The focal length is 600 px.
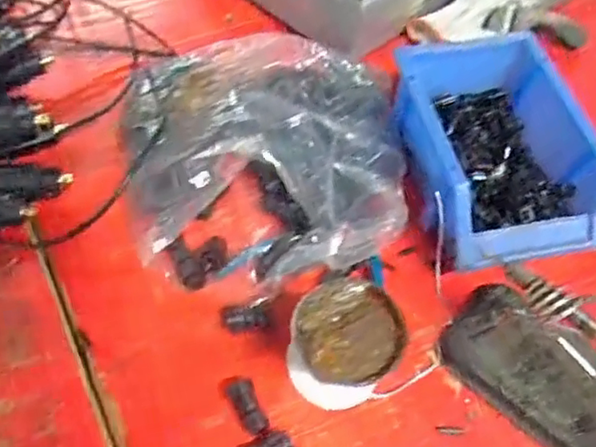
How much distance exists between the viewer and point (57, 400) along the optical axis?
0.389m

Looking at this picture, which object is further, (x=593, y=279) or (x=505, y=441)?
(x=593, y=279)

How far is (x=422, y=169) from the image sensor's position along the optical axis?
1.573ft

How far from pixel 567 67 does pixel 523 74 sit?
0.145m

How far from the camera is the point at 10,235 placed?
453mm

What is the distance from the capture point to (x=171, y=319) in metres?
0.440

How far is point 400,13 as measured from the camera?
558 mm

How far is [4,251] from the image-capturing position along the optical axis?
0.448 meters

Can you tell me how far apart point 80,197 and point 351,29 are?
28.0cm

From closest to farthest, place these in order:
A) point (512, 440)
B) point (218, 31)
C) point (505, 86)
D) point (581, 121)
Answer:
point (512, 440)
point (581, 121)
point (505, 86)
point (218, 31)

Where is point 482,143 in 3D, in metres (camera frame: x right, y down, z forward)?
(0.158, -0.068, 0.516)

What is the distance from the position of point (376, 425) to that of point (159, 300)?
7.06 inches

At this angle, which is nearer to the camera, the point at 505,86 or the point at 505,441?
the point at 505,441

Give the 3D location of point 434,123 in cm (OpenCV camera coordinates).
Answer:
(10.2, -7.5, 45.0)

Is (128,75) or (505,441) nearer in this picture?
(505,441)

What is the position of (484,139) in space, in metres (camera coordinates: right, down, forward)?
(0.159, -0.072, 0.518)

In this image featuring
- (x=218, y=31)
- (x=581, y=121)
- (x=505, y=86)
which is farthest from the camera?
(x=218, y=31)

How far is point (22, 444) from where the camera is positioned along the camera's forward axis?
373 millimetres

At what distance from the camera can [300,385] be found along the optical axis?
0.410 meters

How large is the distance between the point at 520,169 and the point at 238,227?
0.239 meters

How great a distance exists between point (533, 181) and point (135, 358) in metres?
0.340

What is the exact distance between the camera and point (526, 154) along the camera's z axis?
50.6 centimetres

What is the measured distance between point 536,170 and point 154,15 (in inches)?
15.84
